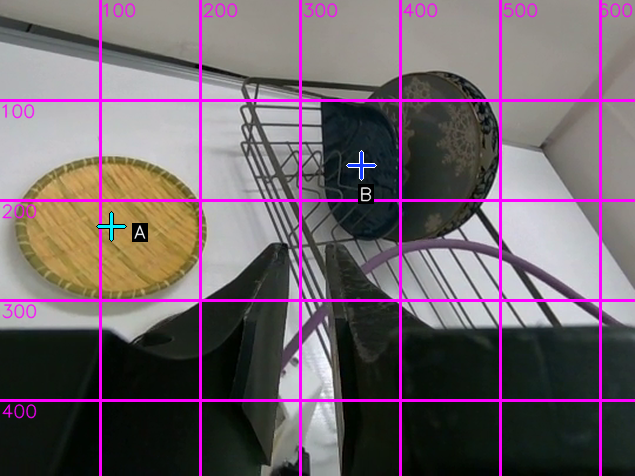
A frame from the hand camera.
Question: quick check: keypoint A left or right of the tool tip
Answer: Left

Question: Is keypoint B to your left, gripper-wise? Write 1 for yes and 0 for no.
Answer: 0

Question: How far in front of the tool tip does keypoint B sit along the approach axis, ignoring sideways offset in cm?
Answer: 31cm

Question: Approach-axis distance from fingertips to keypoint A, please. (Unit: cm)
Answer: 20cm

